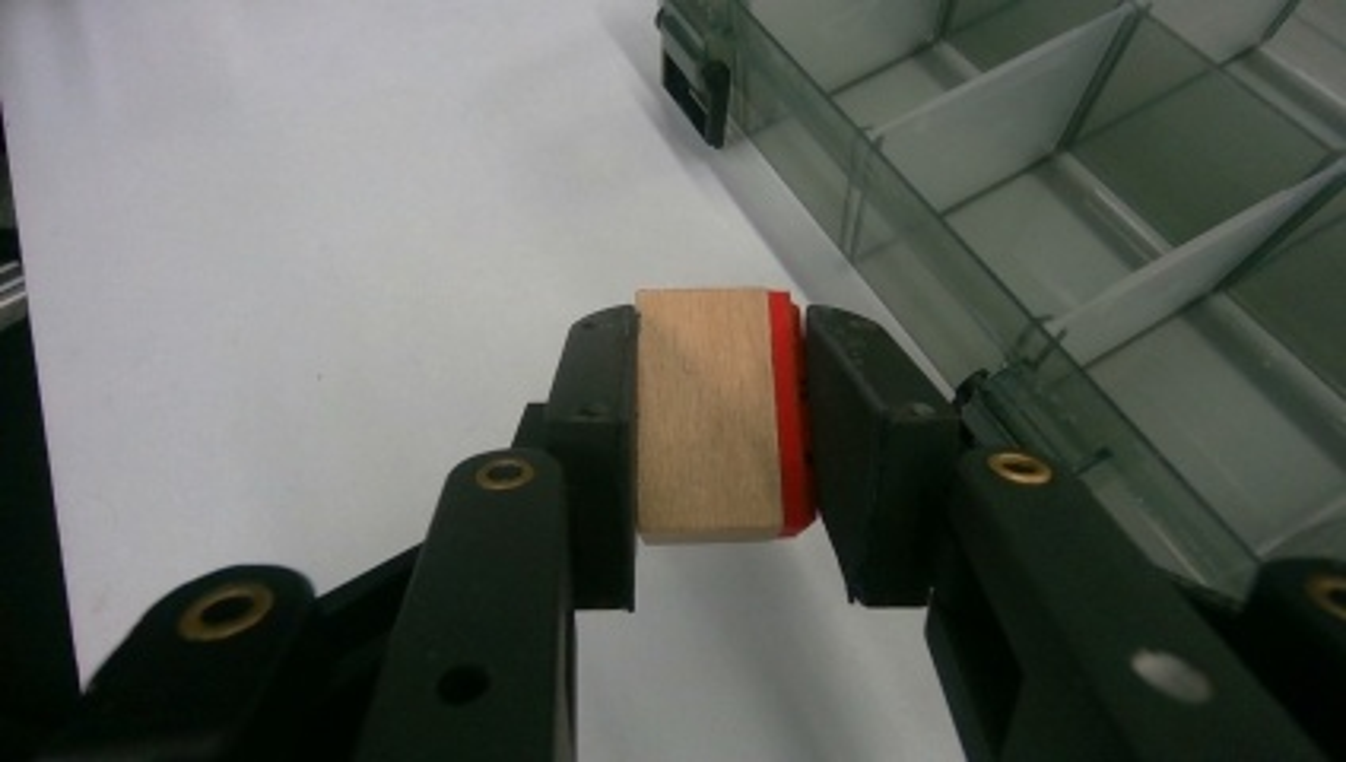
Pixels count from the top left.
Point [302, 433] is 0.0 cm above the table.
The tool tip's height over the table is 3.8 cm.
